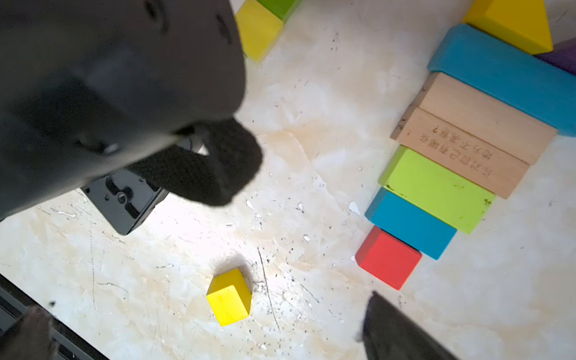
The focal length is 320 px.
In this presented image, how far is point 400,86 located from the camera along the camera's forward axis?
0.824ft

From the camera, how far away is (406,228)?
257 millimetres

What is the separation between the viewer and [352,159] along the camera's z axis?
0.26 meters

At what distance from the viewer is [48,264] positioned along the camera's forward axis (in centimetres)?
27.4

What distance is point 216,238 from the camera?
27.1 centimetres

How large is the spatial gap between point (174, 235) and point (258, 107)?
0.12 m

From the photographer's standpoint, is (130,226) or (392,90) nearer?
(130,226)

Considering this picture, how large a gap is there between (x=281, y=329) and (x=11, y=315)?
263 mm

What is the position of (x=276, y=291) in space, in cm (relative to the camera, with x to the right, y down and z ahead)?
(-1.3, 8.3, 28.1)

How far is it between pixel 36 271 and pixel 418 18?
37.9 cm

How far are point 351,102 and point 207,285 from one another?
0.594ft

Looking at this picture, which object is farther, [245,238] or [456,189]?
[245,238]

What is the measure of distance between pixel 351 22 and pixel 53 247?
0.31m

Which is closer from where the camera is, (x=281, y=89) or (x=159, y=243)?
(x=281, y=89)

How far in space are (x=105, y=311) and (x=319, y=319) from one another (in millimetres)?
189

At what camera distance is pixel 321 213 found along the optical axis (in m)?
0.27

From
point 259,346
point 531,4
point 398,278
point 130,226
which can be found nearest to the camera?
point 130,226

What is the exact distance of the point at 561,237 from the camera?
0.28m

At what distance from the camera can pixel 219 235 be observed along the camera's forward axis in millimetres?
271

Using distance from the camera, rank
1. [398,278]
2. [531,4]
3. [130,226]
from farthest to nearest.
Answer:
1. [398,278]
2. [531,4]
3. [130,226]

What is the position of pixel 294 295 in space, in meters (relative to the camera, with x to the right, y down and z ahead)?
(0.001, 0.084, 0.282)

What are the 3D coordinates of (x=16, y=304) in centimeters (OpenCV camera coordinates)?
(-26.5, 11.6, 27.9)

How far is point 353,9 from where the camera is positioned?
23.9 cm
